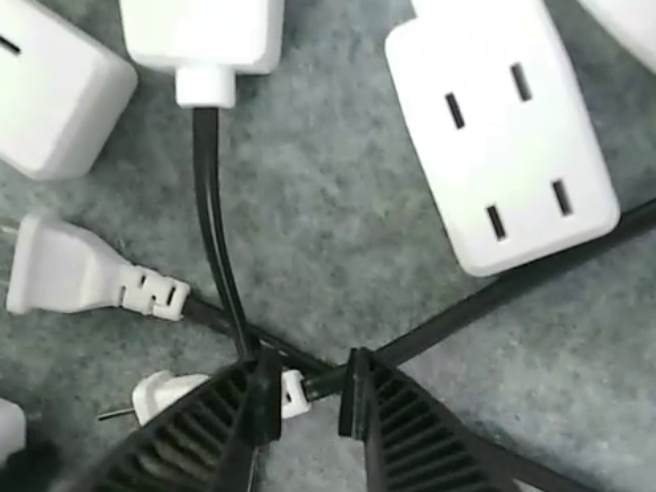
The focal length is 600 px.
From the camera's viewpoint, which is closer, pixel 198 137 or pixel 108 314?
pixel 198 137

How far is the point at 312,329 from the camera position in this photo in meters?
0.156

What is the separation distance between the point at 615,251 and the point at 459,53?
0.186 feet

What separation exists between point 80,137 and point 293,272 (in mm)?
62

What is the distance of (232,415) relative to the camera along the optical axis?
0.105 m

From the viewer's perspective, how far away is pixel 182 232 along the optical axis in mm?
158

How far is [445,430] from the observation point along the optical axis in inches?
4.01

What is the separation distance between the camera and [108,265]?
0.156 metres

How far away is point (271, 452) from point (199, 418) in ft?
0.202

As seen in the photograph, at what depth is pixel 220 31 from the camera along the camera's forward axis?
130mm

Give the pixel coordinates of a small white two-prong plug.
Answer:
(162,394)

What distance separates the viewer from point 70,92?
5.59 inches

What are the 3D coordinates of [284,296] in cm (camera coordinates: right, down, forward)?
(-1.1, 1.3, 15.6)

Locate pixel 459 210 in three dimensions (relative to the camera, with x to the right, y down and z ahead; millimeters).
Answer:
(28, -8, 131)

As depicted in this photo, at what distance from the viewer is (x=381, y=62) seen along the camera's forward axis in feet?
0.480

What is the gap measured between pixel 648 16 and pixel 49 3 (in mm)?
144
